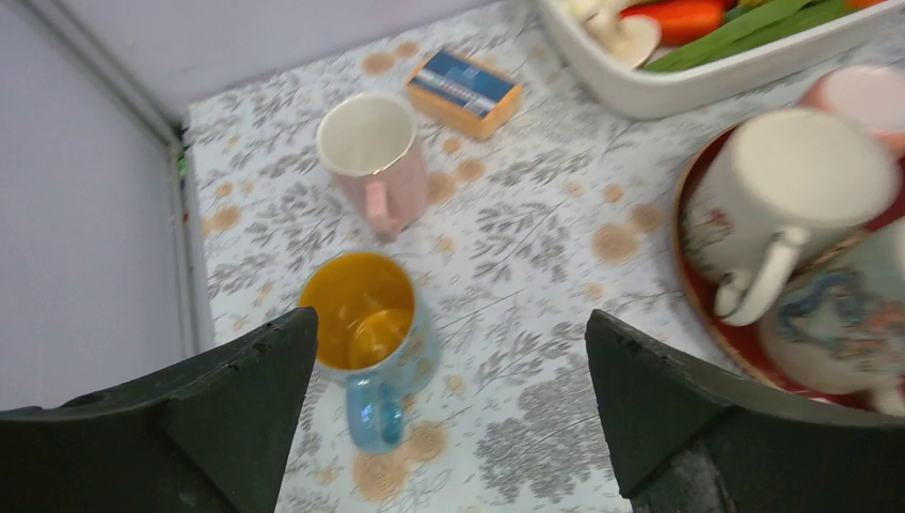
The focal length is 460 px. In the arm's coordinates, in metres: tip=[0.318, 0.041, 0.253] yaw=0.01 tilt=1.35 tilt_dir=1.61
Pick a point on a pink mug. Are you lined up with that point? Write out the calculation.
Pink mug: pixel (859, 91)
Going straight down, the gripper lands at: (488, 423)
Gap right in the picture ≈ 0.301 m
Gap up in the picture ≈ 0.229 m
Picture right, in the arm's axes = (cos(yaw), sin(yaw)) = (cos(0.01), sin(0.01)) = (1.000, 0.010)
Picture up, in the arm's axes = (-sin(yaw), cos(yaw)) = (-0.010, 1.000)
Move = gap right × picture right + gap up × picture up = 0.301 × (1.000, 0.010) + 0.229 × (-0.010, 1.000) = (0.299, 0.232) m
Target = tip + move = (0.318, 0.041) + (0.299, 0.232) = (0.617, 0.273) m
Length of the move = √(0.299² + 0.232²) = 0.378 m
Lined up (within 0.02 m)? 0.378 ≥ 0.02, so no
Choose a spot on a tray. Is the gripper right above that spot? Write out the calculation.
Tray: pixel (736, 337)
Going straight down, the gripper lands at: (488, 423)
Gap right in the picture ≈ 0.202 m
Gap up in the picture ≈ 0.062 m
Picture right, in the arm's axes = (cos(yaw), sin(yaw)) = (cos(0.01), sin(0.01)) = (1.000, 0.010)
Picture up, in the arm's axes = (-sin(yaw), cos(yaw)) = (-0.010, 1.000)
Move = gap right × picture right + gap up × picture up = 0.202 × (1.000, 0.010) + 0.062 × (-0.010, 1.000) = (0.201, 0.064) m
Target = tip + move = (0.318, 0.041) + (0.201, 0.064) = (0.519, 0.105) m
Length of the move = √(0.201² + 0.064²) = 0.211 m
Lined up (within 0.02 m)? 0.211 ≥ 0.02, so no
